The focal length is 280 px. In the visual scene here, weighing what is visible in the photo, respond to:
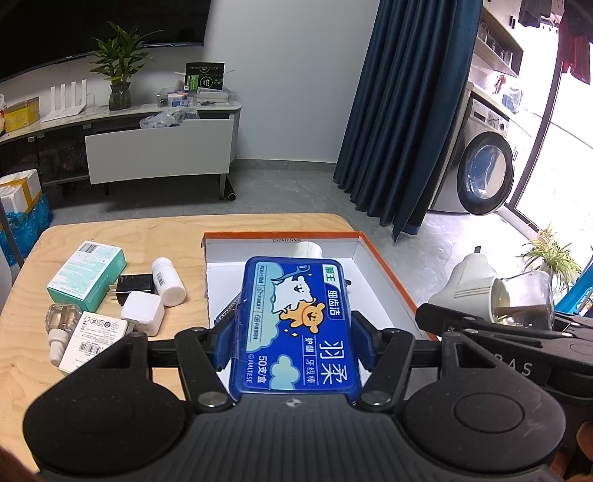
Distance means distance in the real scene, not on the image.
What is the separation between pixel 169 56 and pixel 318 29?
78.7 centimetres

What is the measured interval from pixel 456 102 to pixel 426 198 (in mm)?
464

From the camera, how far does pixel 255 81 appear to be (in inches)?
49.48

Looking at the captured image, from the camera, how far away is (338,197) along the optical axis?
1530 mm

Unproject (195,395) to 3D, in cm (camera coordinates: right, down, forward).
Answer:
(-2.6, 3.6, 6.1)

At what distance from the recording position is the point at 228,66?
1156 millimetres

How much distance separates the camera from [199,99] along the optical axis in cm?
106.1

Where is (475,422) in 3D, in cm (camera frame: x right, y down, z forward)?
(4.0, 3.7, 4.3)

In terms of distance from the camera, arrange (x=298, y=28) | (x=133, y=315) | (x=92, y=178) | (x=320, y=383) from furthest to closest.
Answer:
(x=298, y=28) → (x=92, y=178) → (x=133, y=315) → (x=320, y=383)

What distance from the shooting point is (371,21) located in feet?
3.71

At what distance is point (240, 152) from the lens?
151.8 centimetres

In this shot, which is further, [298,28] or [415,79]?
[298,28]

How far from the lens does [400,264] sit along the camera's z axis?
112.7 cm

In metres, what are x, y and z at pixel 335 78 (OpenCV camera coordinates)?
(0.230, -1.001, 1.351)

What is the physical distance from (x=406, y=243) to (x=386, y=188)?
0.29 m

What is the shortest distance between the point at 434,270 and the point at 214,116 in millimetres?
1165

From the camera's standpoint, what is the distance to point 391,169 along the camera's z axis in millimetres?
1233

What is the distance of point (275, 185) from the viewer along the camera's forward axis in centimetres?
149.8

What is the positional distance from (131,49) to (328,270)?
1.27m

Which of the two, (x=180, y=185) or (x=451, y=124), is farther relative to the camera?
(x=180, y=185)

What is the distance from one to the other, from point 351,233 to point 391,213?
0.99 m

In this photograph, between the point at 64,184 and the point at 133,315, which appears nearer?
the point at 133,315

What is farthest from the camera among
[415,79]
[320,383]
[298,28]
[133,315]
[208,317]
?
[298,28]
